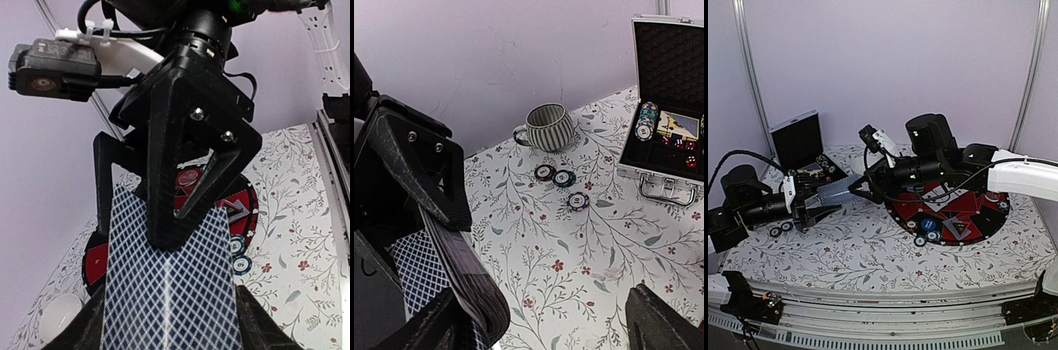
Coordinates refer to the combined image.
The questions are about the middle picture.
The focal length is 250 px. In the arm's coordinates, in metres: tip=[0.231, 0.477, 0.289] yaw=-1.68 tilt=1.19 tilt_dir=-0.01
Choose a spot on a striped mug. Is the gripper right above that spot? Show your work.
Striped mug: pixel (547, 128)
Spot straight below the gripper: (592, 339)
Error right in the image ~ -0.036 m
Error up in the image ~ 0.369 m
Image right, in the arm's axes = (cos(yaw), sin(yaw)) = (cos(-1.68), sin(-1.68)) = (-0.109, -0.994)
Image up, in the arm's axes = (-sin(yaw), cos(yaw)) = (0.994, -0.109)
Move = error right * image right + error up * image up = -0.036 * (-0.109, -0.994) + 0.369 * (0.994, -0.109) = (0.371, -0.004) m
Goal = tip + move = (0.231, 0.477) + (0.371, -0.004) = (0.602, 0.473) m
Length of the move = sqrt(0.371**2 + (-0.004)**2) = 0.371 m
Lined up (within 0.02 m)? 0.371 >= 0.02, so no
